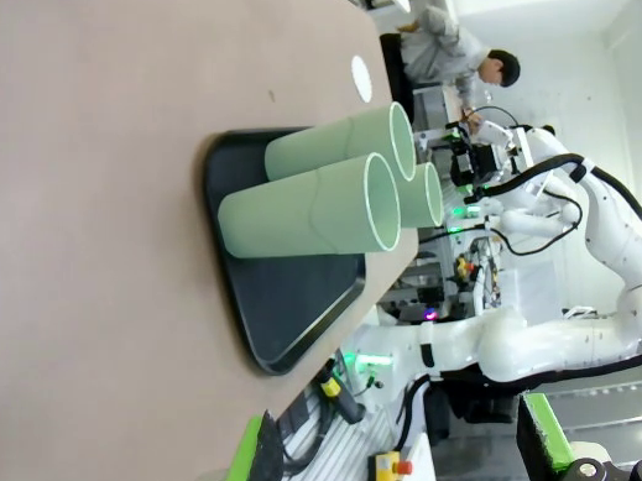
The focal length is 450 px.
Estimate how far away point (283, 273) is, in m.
0.515
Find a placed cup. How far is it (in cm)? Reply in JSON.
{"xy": [381, 130], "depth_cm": 43.6}
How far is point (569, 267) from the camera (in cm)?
511.0
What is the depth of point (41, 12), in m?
0.226
